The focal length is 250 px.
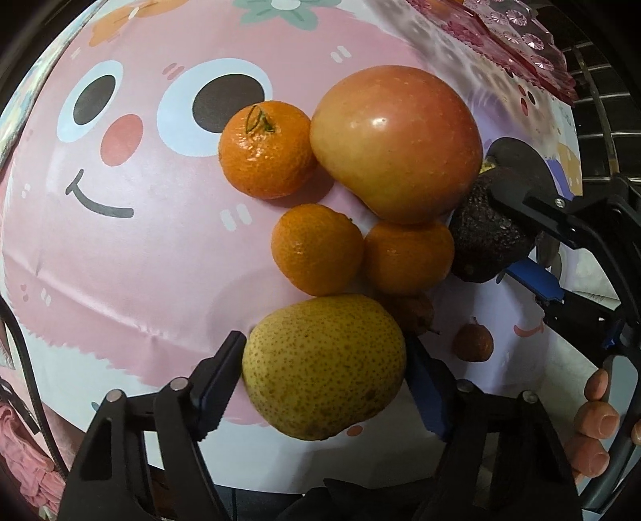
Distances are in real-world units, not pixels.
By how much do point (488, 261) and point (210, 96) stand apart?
175mm

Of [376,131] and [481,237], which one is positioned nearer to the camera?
[376,131]

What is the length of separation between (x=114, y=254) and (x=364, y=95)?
0.475 ft

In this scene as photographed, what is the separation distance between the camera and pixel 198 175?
0.109 m

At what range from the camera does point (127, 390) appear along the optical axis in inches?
4.60

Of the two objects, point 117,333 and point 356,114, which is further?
point 117,333

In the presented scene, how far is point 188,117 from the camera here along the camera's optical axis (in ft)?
0.331

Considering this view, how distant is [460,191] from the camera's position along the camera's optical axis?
71 millimetres

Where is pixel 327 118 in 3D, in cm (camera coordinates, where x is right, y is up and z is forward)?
(0.3, 5.0, 7.0)

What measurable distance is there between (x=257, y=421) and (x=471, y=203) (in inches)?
7.19

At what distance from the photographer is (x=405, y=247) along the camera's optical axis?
96 millimetres

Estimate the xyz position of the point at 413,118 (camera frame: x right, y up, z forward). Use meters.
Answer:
(0.028, 0.045, 0.059)

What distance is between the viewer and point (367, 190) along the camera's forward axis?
77 millimetres

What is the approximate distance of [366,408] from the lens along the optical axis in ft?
0.255

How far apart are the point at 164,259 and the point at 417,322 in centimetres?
13.5

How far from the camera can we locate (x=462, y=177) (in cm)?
6.8

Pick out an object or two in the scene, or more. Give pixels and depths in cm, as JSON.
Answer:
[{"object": "cartoon-print tablecloth", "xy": [132, 249], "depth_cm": 10.7}, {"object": "large apple", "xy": [396, 142], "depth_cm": 6.3}, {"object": "pear", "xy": [324, 367], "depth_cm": 7.6}]

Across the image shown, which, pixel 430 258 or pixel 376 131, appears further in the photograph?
pixel 430 258
